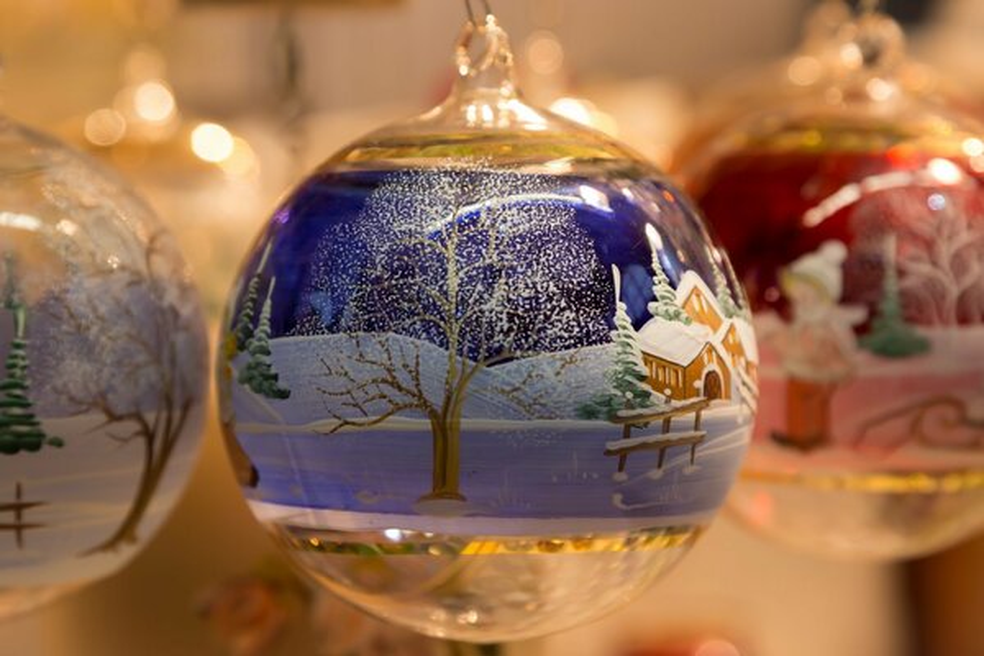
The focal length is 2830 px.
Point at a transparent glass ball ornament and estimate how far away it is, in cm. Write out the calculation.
Location: (484, 369)
Endpoints: (474, 25), (494, 640)
Size in the image = sqrt((494 - 474)^2 + (640 - 25)^2) = 615 px
Real size ≈ 9.2 cm
Depth = focal length * real size / size in the image = 2830 * 9.2 / 615 = 42.3 cm
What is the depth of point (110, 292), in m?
0.447
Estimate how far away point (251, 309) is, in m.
0.434
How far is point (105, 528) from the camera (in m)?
0.456
